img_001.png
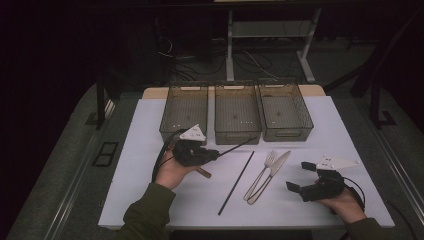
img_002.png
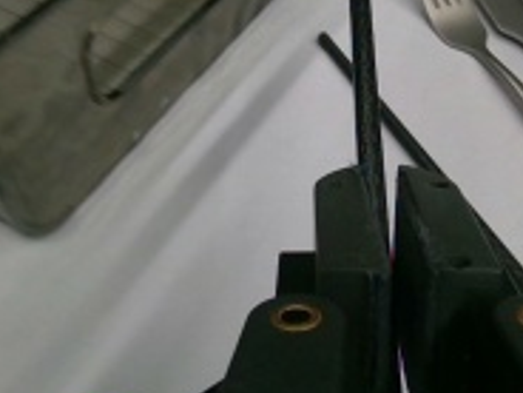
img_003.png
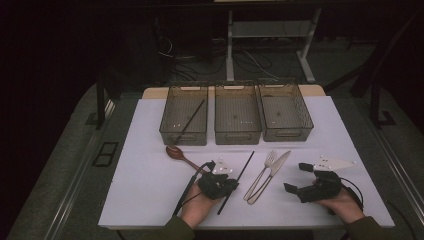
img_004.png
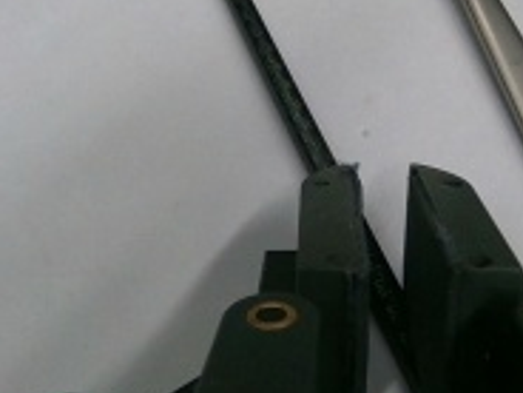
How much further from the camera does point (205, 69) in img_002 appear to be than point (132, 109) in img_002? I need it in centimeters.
3.7 cm farther.

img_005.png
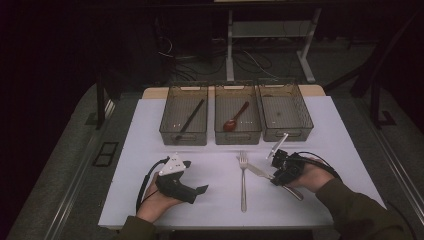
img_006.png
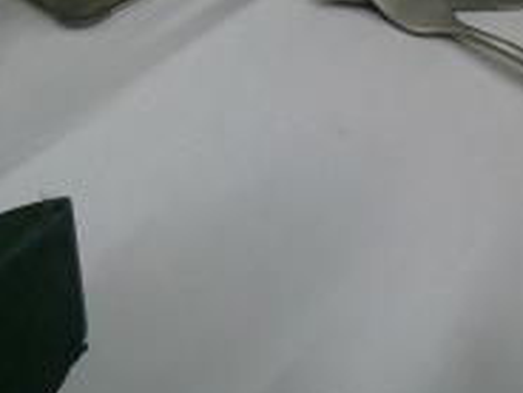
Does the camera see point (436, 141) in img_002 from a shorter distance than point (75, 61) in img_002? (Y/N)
N

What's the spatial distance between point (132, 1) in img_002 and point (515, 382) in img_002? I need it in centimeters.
roughly 15.4 cm

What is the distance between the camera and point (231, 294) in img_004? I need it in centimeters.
It's roughly 11.3 cm from the lens.

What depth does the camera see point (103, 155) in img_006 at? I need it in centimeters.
It's about 18.6 cm away.

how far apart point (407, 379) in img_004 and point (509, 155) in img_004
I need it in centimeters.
I get 5.5 cm.

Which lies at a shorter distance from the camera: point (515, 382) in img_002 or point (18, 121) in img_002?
Point (515, 382) in img_002 is in front.

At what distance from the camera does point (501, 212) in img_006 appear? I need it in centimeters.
17.4 cm from the camera.

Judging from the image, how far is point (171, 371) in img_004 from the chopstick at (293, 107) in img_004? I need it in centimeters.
My estimate is 5.7 cm.

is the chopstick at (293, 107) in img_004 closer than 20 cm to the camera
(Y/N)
Y

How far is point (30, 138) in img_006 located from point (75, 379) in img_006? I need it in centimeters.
Around 7.8 cm.

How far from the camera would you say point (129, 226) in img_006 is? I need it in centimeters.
It's about 17.1 cm away.

